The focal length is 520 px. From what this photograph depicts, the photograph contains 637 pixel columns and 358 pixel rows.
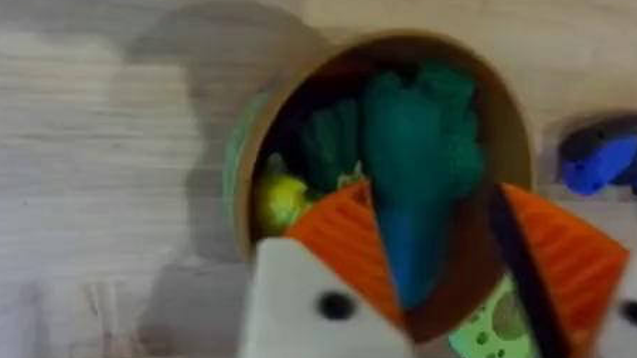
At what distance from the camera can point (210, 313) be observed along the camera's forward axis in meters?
0.292

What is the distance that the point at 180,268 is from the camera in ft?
0.925

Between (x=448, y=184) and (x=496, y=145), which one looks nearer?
(x=448, y=184)

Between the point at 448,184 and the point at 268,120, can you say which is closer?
the point at 268,120

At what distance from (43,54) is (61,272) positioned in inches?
4.26

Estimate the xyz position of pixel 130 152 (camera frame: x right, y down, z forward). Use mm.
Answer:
(-97, -14, 264)

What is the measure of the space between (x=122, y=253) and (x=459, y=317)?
0.173 meters

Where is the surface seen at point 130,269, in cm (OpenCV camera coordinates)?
(-10.0, 4.8, 27.2)

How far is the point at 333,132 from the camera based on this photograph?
0.734 feet

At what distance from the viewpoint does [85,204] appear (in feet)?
0.852

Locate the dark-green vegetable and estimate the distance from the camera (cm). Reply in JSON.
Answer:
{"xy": [416, 191], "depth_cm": 22.2}

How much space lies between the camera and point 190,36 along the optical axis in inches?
10.49

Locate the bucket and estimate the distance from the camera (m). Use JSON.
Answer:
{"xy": [508, 113], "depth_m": 0.233}

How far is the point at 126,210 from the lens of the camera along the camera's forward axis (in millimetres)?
267

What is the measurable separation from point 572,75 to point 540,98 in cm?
3.1

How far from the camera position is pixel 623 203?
40.0cm

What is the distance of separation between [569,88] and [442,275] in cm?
19.0

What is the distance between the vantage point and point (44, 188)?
9.91 inches
